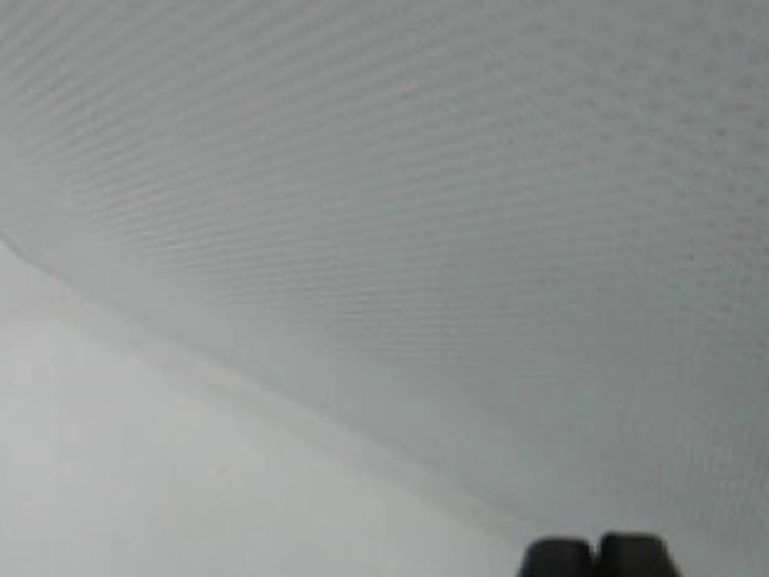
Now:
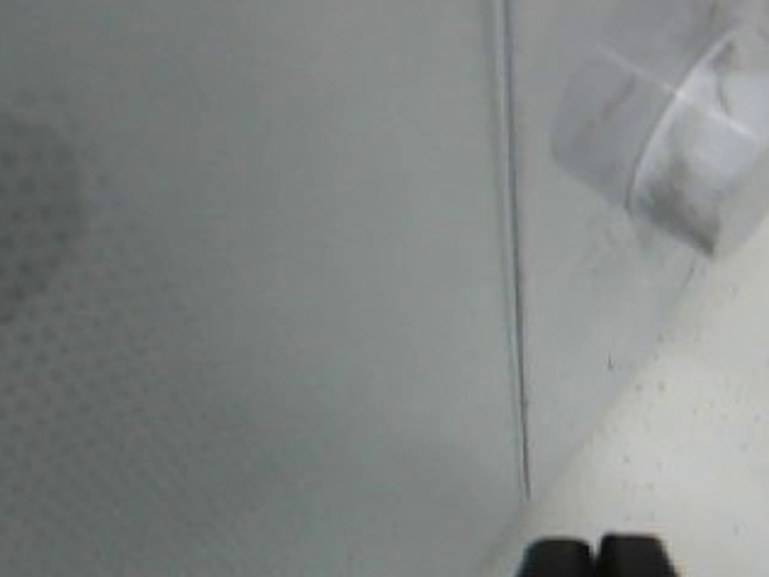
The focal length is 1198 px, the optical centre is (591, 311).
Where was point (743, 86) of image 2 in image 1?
out of view
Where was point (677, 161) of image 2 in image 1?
out of view
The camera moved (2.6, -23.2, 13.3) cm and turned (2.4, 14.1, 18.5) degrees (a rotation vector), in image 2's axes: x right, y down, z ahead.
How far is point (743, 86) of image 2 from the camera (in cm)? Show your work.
Match in image 1: out of view, so can't triangulate
Depth ≈ 20.8 cm
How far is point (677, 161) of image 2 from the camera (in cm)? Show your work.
Match in image 1: out of view, so can't triangulate
Depth ≈ 20.9 cm
